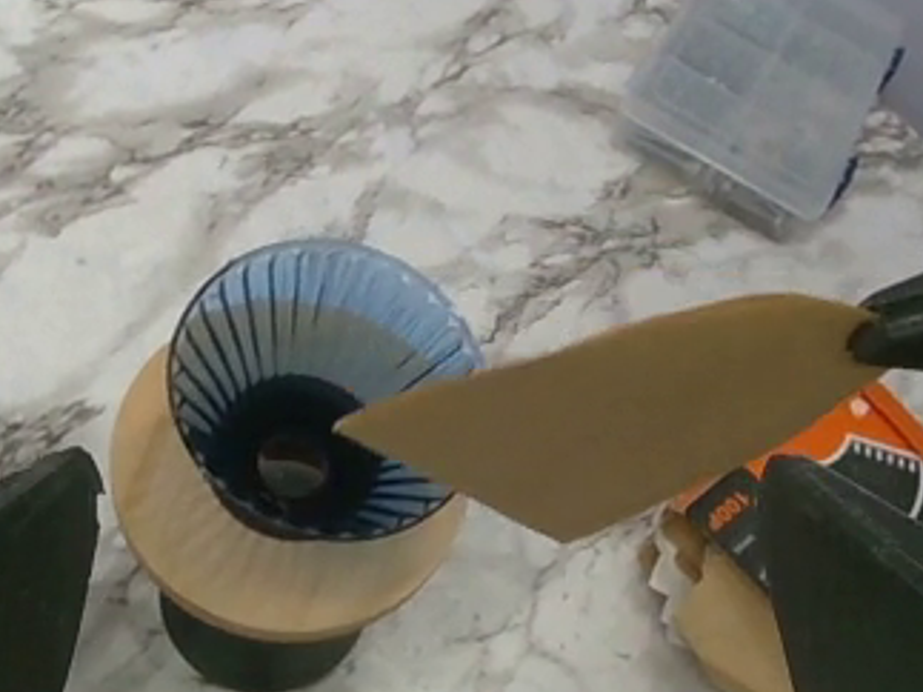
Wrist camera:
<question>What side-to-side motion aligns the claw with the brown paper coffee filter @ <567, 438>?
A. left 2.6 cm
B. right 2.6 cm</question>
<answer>B</answer>
